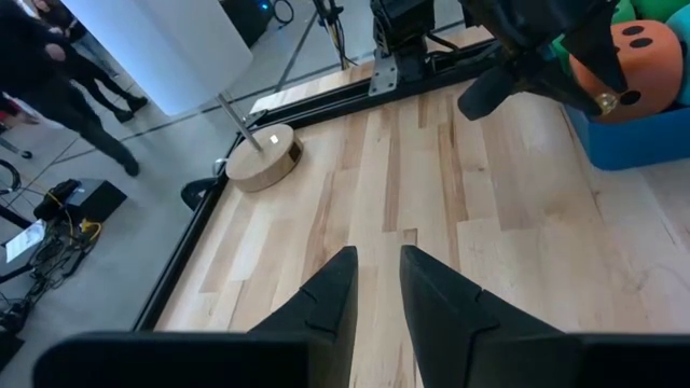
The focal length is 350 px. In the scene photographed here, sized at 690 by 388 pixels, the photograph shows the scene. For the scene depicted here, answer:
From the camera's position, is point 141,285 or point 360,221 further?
point 141,285

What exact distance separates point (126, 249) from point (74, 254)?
1.978ft

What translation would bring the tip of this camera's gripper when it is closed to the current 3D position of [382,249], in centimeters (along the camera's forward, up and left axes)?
(29.3, -4.1, -2.9)

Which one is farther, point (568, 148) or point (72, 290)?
point (72, 290)

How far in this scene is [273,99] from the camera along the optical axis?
794 mm

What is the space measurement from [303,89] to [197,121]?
320.3 cm

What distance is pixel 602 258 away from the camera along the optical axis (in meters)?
0.30

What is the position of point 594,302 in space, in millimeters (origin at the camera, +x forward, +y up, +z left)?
(280, -85, -200)

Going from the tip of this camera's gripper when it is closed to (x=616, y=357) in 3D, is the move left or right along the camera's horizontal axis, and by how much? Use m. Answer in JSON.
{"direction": "right", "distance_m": 0.017}

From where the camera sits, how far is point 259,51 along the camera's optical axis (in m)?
4.36

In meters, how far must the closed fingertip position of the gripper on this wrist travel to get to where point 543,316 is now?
0.25

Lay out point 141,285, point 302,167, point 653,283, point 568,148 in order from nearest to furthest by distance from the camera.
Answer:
point 653,283 < point 568,148 < point 302,167 < point 141,285

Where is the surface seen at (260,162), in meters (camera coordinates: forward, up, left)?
(0.584, 0.059, 0.147)

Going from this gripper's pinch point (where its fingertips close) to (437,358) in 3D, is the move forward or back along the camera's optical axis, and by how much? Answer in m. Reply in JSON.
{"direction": "back", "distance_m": 0.034}

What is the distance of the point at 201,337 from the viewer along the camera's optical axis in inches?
1.37

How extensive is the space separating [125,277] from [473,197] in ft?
8.23

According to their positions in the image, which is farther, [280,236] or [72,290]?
[72,290]

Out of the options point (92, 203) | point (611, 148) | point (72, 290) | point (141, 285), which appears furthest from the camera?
point (92, 203)

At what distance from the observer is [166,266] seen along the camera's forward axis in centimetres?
52.5

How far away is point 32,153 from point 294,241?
6305mm

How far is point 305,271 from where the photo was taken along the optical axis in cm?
42.8

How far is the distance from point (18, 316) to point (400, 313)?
3149 mm

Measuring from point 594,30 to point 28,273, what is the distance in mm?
3785

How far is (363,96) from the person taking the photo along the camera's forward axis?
2.037ft

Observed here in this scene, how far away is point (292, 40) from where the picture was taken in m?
4.10

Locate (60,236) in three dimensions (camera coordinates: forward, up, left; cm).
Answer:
(295.7, -33.7, 245.8)

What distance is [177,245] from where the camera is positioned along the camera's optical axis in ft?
1.81
